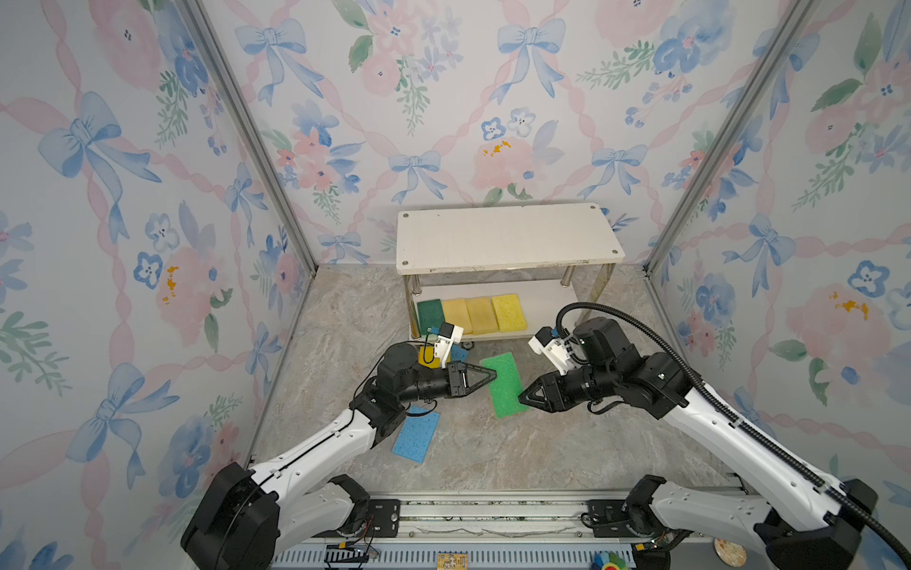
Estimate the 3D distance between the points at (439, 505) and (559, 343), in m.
0.462
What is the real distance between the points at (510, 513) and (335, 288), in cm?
83.5
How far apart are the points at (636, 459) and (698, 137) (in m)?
0.830
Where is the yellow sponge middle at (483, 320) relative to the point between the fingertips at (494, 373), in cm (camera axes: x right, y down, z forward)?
-0.5, -9.3, 28.3
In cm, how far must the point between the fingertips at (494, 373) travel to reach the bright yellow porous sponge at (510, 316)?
32.2
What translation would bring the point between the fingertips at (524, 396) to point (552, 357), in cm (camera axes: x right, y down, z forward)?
4.1, -8.4, -5.2
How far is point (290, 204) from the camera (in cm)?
107.0
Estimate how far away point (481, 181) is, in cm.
103.2
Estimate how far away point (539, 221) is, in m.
0.848
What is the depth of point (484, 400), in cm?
92.7
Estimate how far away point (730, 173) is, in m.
0.910
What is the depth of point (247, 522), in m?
0.403
